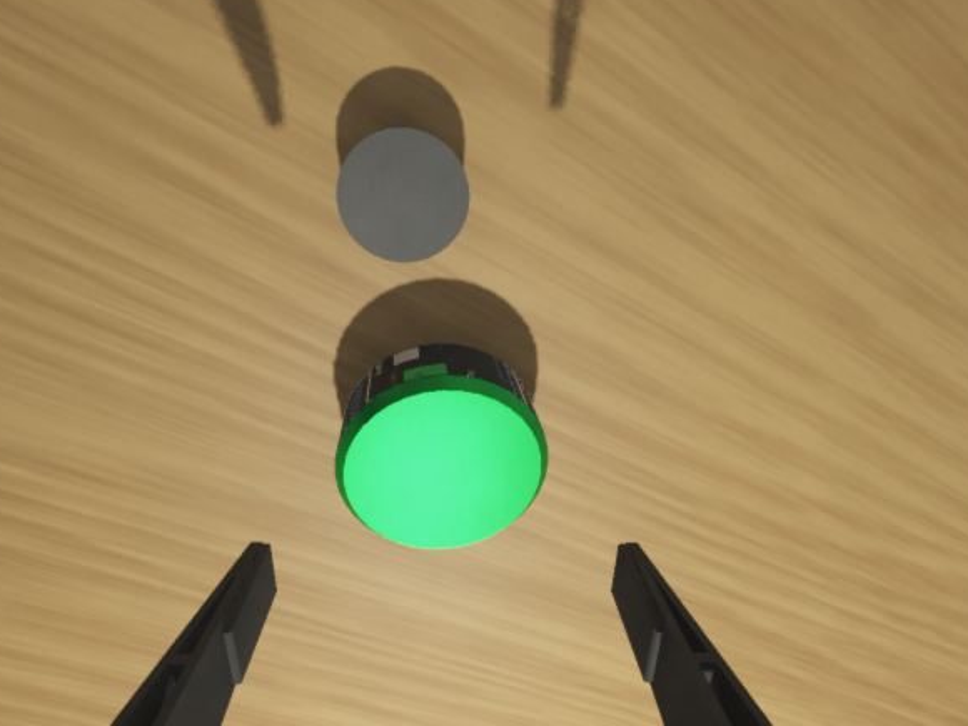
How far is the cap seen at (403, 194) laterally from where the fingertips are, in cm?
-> 1.4 cm to the left.
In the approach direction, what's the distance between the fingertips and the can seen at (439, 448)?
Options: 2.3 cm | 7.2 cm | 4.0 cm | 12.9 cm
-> 7.2 cm
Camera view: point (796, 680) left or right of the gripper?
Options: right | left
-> right
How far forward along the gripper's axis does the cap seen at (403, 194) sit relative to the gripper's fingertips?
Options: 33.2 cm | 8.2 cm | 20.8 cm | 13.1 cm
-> 8.2 cm
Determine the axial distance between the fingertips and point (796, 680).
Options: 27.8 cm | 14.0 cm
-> 14.0 cm
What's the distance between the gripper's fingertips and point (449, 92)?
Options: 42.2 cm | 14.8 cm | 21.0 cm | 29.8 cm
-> 14.8 cm
